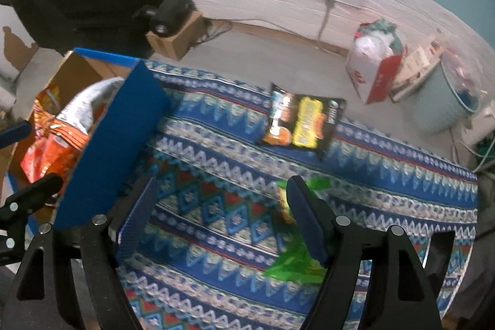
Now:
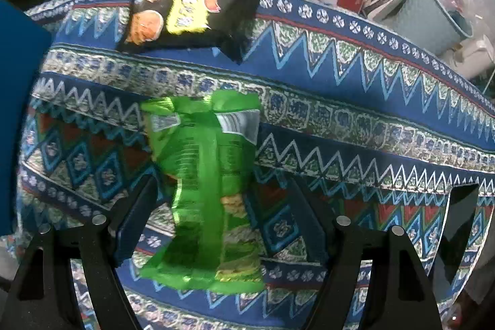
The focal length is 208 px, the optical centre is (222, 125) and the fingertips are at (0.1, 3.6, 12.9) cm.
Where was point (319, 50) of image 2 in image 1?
[361, 157]
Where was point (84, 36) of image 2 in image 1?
[219, 121]
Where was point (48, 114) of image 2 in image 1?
[188, 172]
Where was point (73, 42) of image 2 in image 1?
[210, 123]
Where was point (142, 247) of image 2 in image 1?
[250, 262]
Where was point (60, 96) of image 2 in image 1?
[200, 161]
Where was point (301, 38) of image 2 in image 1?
[354, 151]
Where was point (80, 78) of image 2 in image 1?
[219, 152]
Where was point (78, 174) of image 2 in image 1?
[211, 216]
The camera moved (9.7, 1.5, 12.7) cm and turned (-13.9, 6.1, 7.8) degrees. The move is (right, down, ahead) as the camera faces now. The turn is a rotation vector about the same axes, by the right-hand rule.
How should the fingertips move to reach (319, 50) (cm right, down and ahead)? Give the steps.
Match in image 1: (361, 157)
Lens distortion: too large to triangulate
Depth by eye ≈ 13.7 cm
Right of the camera ≈ 7.3 cm
Down from the camera ≈ -5.6 cm
From the fingertips = (right, down, depth) - fingertips = (7.3, -5.6, 13.7) - (0.1, 3.6, 12.9) = (7.2, -9.2, 0.8) cm
Would the fingertips close on that exact spot? no
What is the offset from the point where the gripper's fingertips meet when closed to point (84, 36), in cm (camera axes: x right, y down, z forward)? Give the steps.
Match in image 1: (219, 121)
Lens distortion: too large to triangulate
Depth by eye ≈ 15.9 cm
Right of the camera ≈ -13.8 cm
Down from the camera ≈ -8.9 cm
From the fingertips = (right, down, depth) - fingertips = (-13.8, -8.9, 15.9) - (0.1, 3.6, 12.9) = (-13.9, -12.5, 3.0) cm
Would the fingertips close on that exact spot? no
